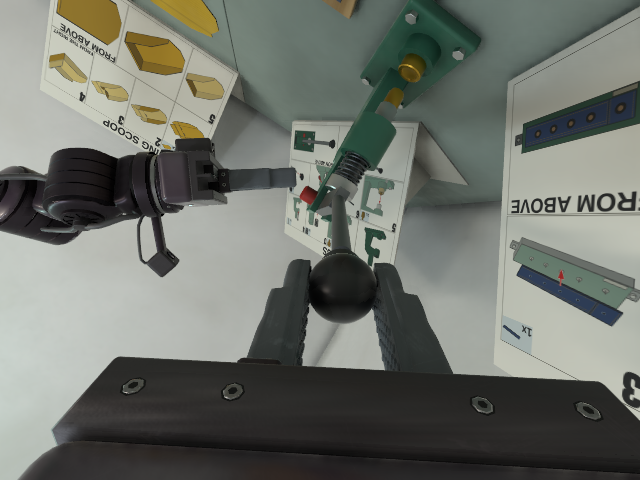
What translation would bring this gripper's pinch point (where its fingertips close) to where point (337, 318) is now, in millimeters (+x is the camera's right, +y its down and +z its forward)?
(-3, 14, -25)

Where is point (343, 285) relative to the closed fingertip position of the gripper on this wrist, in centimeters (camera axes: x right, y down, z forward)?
(-0.1, -0.1, -2.9)

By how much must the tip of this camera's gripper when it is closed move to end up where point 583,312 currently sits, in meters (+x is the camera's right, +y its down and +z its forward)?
(0.196, 0.037, 0.093)

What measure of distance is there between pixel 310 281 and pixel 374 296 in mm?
28

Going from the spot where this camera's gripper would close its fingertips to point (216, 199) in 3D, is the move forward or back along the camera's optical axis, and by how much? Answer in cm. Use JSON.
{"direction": "forward", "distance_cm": 16.6}

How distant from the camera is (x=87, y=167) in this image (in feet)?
1.045

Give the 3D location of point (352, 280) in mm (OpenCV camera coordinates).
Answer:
(13, 17, 134)

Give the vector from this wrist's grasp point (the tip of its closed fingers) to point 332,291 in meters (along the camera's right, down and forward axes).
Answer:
(-0.005, 0.002, -0.029)

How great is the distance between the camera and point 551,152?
0.935 ft

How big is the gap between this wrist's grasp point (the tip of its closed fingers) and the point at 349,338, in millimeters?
798

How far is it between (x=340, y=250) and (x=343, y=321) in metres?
0.037

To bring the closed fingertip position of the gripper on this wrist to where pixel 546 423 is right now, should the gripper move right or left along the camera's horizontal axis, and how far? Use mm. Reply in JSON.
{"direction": "right", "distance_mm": 32}

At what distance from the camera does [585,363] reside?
0.832 feet

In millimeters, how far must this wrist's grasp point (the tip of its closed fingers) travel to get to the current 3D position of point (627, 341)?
216

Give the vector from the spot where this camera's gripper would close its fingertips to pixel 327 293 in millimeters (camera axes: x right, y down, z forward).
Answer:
(-7, 3, -28)

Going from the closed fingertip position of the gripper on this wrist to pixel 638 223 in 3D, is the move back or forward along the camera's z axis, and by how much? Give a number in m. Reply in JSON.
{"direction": "forward", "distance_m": 0.055}

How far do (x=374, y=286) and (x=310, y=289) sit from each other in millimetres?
28

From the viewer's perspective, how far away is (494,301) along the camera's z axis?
507 mm

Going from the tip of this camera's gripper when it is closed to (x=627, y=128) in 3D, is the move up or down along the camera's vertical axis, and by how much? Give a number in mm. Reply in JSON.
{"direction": "up", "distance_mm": 96}

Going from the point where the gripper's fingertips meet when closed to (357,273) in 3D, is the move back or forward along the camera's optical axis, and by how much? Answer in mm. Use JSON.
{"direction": "back", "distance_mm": 26}
